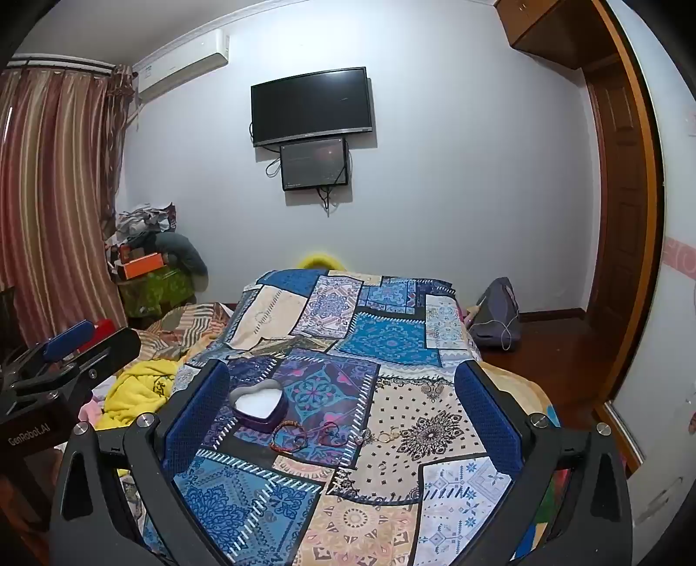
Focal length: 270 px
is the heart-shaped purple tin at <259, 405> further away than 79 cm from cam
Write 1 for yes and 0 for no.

0

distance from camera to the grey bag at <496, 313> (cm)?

139.4

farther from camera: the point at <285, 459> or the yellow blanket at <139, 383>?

yellow blanket at <139, 383>

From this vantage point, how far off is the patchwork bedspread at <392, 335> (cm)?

76.7

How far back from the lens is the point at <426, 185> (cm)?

146.0

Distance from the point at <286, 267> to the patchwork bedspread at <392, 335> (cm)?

114.6

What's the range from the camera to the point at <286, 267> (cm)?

175.9

